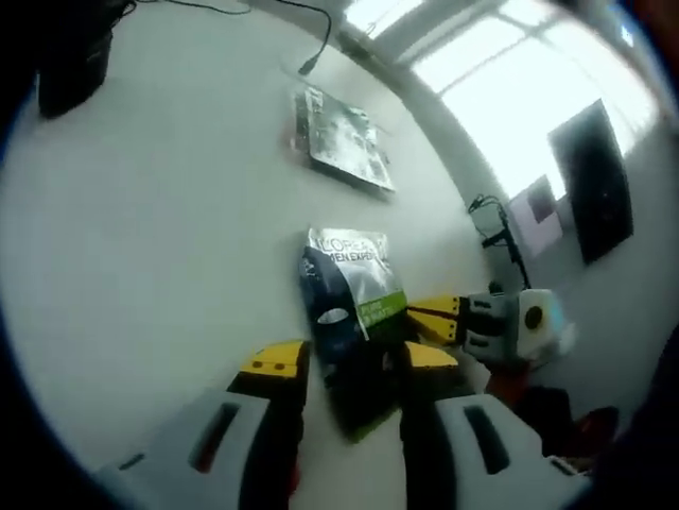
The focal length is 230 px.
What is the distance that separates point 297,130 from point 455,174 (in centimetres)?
136.9

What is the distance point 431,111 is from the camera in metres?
1.39

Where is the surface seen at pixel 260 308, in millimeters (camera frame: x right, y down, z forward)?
(-49, 36, 119)

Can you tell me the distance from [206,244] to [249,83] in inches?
8.58

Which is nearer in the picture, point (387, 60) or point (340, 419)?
point (340, 419)

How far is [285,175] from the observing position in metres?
0.18

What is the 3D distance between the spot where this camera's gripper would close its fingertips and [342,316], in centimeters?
2.5

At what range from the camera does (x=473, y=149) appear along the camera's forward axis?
1.19m

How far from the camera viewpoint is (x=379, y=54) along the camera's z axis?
5.373 feet

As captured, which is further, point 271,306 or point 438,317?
point 438,317

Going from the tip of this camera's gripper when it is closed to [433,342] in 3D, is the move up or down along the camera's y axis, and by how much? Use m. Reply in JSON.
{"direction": "down", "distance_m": 0.053}

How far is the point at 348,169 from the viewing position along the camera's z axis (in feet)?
0.76

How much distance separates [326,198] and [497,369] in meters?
0.27

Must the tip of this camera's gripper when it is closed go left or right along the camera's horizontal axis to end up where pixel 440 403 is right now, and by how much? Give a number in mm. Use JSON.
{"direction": "right", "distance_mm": 33}

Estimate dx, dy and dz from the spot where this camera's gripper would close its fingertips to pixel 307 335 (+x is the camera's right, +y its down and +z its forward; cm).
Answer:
(-2.2, 0.5, 0.7)

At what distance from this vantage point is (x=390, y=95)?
819 millimetres

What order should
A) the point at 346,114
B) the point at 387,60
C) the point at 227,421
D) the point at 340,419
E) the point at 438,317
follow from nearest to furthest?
1. the point at 227,421
2. the point at 340,419
3. the point at 438,317
4. the point at 346,114
5. the point at 387,60

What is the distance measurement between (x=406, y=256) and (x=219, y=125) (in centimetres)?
23.9

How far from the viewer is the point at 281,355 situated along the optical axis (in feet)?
0.29

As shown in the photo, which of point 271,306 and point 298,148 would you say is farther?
point 298,148

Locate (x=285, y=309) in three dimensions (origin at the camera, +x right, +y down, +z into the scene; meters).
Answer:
(-0.037, 0.039, 0.130)

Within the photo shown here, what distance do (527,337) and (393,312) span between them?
5.81 inches

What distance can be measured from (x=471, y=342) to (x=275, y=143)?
27.4 centimetres

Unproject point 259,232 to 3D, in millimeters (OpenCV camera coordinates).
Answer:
(-57, -9, 140)

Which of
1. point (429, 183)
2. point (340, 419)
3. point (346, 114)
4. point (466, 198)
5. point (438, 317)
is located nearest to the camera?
point (340, 419)

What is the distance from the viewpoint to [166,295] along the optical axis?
8.4cm

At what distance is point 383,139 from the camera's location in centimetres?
40.2
